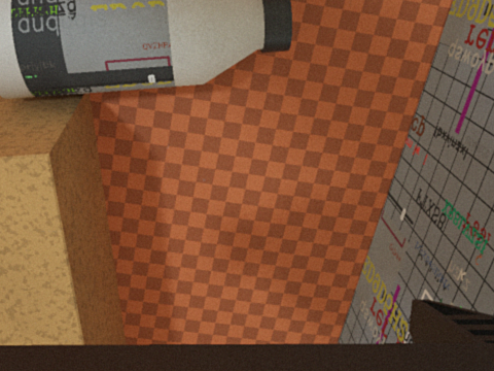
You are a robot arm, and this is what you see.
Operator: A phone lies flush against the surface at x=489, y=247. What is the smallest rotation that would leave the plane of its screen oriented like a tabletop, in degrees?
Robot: 90°.
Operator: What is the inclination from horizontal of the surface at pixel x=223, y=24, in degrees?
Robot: 30°.
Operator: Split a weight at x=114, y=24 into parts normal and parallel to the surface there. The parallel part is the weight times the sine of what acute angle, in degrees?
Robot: 16°.
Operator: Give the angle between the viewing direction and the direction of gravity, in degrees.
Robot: 26°.
